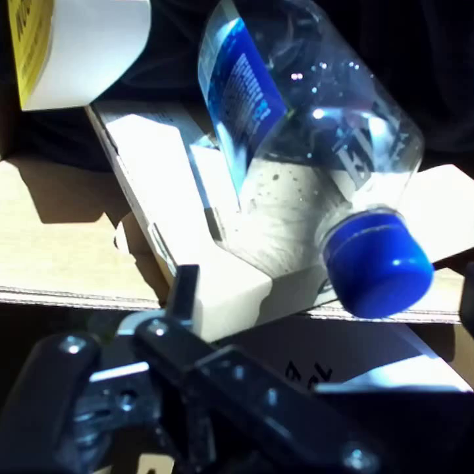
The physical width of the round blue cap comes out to 2.8 cm.
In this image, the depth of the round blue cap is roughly 13.8 cm.
